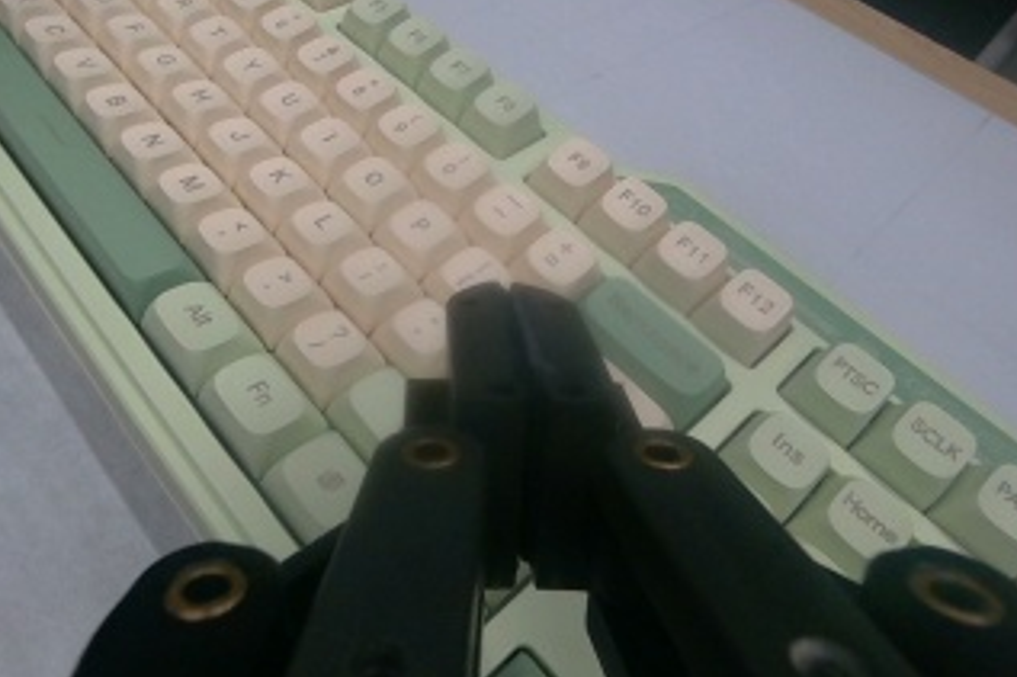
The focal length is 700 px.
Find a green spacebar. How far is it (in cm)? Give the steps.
Position in the image: (139, 261)
Opposite edges: (33, 182), (92, 138)
Span in the image = √((92 − 33)² + (182 − 138)²) = 74 px
True span ≈ 1.7 cm
Depth = focal length × true span ÷ span in the image = 700 × 1.7 ÷ 74 = 16.1 cm
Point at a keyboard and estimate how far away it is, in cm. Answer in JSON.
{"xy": [258, 168], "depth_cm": 17.3}
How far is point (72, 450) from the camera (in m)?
0.153
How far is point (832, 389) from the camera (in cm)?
15.0
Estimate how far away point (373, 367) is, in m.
0.147
